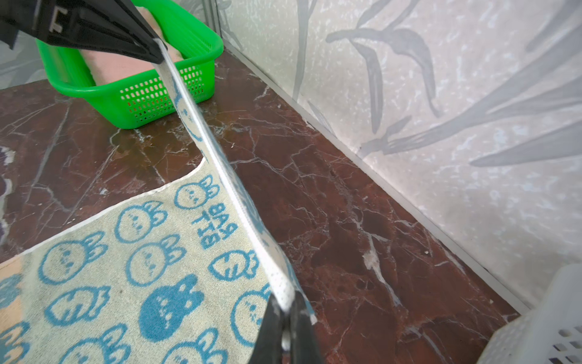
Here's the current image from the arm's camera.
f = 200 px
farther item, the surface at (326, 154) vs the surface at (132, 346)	surface at (326, 154)
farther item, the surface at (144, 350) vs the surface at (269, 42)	surface at (269, 42)
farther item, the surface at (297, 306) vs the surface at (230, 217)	surface at (230, 217)
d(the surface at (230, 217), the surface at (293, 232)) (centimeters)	9
